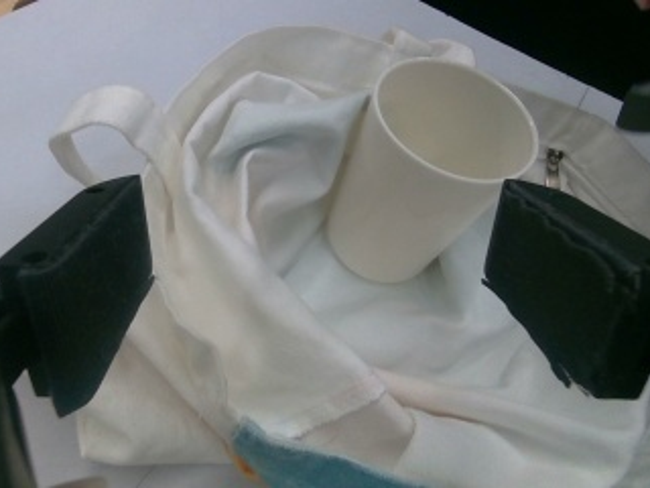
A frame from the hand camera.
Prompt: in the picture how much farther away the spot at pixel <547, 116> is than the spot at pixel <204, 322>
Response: around 5.3 in

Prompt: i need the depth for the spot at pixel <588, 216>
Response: around 3.4 in

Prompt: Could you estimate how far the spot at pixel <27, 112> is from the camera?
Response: around 10.6 in

